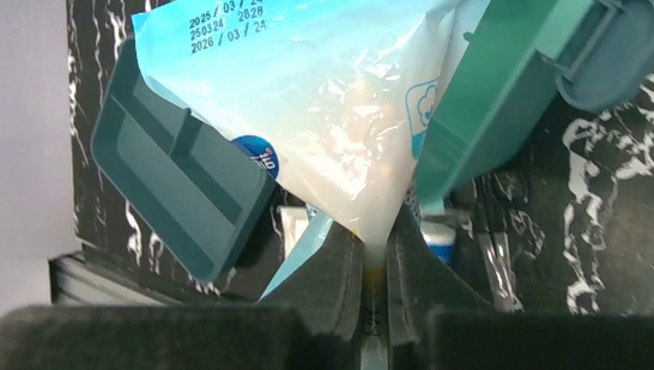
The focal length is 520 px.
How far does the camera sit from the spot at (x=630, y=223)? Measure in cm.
29.8 cm

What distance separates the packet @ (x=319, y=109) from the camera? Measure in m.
0.114 m

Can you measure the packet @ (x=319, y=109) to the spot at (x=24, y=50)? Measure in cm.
61.9 cm

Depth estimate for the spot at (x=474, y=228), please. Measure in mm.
359 mm

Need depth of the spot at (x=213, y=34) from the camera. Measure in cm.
12.4 cm

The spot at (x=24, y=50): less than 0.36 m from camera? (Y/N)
N

